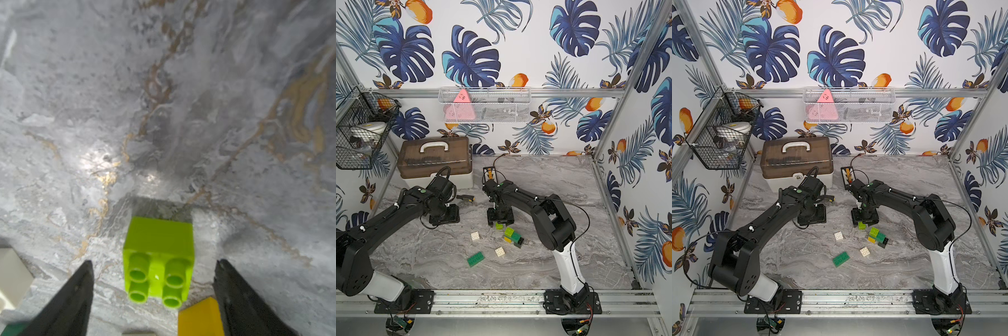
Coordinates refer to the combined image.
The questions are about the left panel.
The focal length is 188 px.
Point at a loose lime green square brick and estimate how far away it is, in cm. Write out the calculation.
Location: (157, 252)
Endpoints: (122, 257), (193, 267)
Apparent size = √((193 − 122)² + (267 − 257)²) = 72 px
Physical size ≈ 3.1 cm
Depth = focal length × physical size ÷ apparent size = 188 × 3.1 ÷ 72 = 8.1 cm
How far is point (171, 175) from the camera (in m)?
0.087
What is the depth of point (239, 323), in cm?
7.6
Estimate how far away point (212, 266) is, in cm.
11.2
